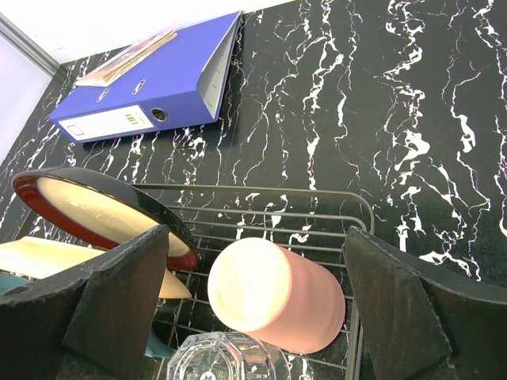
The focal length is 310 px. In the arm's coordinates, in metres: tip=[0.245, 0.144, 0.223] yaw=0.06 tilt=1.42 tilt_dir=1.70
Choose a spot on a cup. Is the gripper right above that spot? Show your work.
Cup: at (277, 298)
Where the gripper would land: (288, 267)
Gap right in the picture ≈ -0.007 m
Gap up in the picture ≈ -0.019 m
Picture right, in the arm's axes = (cos(yaw), sin(yaw)) = (cos(0.06), sin(0.06)) = (0.998, 0.060)
Picture up, in the arm's axes = (-sin(yaw), cos(yaw)) = (-0.060, 0.998)
Move = gap right × picture right + gap up × picture up = -0.007 × (0.998, 0.060) + (-0.019) × (-0.060, 0.998) = (-0.006, -0.019) m
Target = tip + move = (0.245, 0.144) + (-0.006, -0.019) = (0.239, 0.125) m
Distance to move = √((-0.006)² + (-0.019)²) = 0.01992 m
Lined up (within 0.02 m)? 0.01992 < 0.02, so yes
